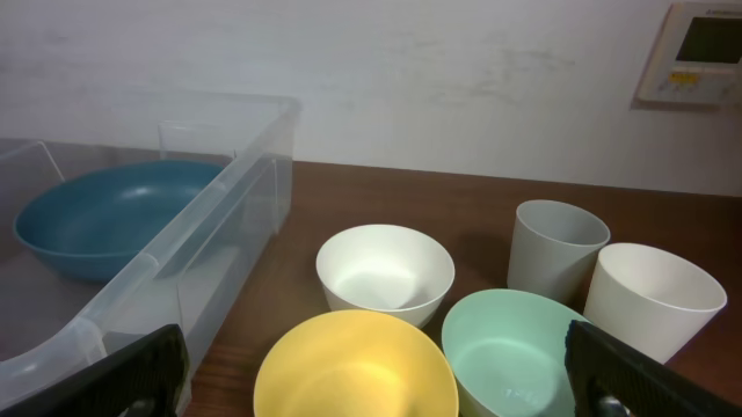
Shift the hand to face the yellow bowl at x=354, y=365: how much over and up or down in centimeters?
left: 1.1; down: 15.2
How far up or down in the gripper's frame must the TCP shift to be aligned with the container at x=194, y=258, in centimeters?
down: 5.1
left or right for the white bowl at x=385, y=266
right
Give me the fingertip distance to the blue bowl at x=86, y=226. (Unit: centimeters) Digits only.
42.5
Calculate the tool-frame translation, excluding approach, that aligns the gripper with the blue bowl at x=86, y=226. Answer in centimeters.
left: 30.1; down: 11.2
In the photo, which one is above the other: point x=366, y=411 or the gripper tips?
the gripper tips
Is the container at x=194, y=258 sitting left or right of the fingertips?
left
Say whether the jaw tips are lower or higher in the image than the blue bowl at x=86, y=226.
lower
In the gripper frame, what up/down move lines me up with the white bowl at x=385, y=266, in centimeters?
down: 14.1
